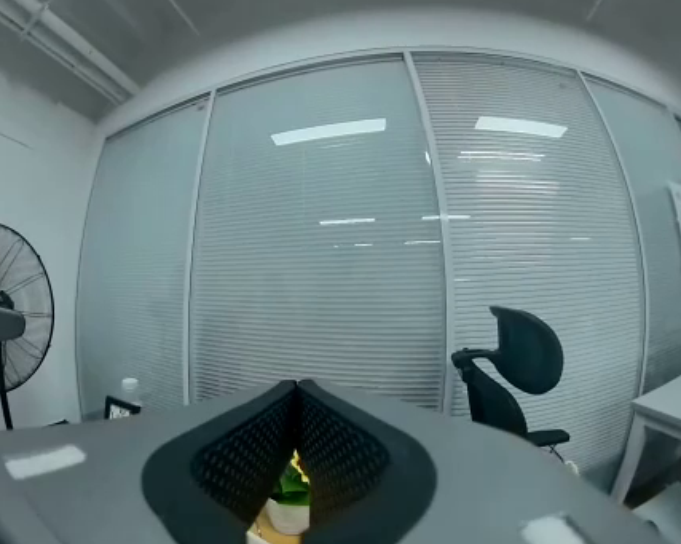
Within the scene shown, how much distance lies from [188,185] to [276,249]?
1.985 ft

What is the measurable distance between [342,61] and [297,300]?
3.881 feet

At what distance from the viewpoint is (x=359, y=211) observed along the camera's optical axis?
912 millimetres

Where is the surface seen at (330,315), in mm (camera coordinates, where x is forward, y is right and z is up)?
(884, -34, -159)

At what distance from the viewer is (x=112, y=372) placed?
3.137ft

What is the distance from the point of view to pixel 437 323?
32.97 inches

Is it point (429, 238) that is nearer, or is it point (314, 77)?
point (429, 238)

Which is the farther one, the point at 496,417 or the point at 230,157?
the point at 230,157

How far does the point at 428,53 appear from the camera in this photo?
942mm

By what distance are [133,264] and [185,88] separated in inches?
45.25

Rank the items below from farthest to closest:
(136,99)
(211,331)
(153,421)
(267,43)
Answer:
(136,99) → (267,43) → (211,331) → (153,421)

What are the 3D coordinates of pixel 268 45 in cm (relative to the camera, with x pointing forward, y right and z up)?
(105.6, -37.0, 133.8)

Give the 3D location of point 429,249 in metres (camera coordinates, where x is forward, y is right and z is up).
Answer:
(0.867, 0.324, 0.079)

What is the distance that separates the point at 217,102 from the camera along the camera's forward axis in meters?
1.064

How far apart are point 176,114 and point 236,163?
0.692m

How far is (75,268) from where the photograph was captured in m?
1.056

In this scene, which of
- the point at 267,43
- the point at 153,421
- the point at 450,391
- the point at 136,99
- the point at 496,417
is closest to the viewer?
the point at 153,421

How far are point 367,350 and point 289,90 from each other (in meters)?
1.248

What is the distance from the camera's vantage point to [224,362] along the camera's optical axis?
910 millimetres

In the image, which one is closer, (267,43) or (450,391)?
(450,391)

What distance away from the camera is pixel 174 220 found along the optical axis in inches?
39.42

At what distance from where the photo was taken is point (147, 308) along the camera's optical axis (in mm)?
967

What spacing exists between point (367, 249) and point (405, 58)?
986 mm
